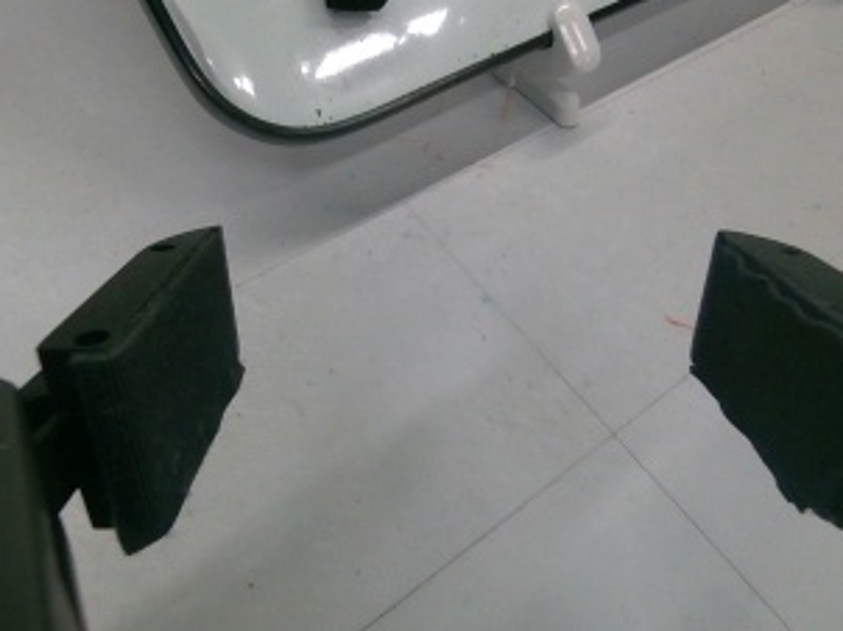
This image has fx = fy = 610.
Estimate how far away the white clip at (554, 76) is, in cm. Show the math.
Real span ≈ 3.1 cm
Endpoints: (532, 101), (593, 37)
Span in pixels = √((593 - 532)² + (101 - 37)²) = 88 px
Depth = focal length × real span / span in pixels = 610 × 3.1 / 88 = 21.5 cm
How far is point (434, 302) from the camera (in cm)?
17.2
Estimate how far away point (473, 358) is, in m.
0.164
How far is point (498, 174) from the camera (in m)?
0.200
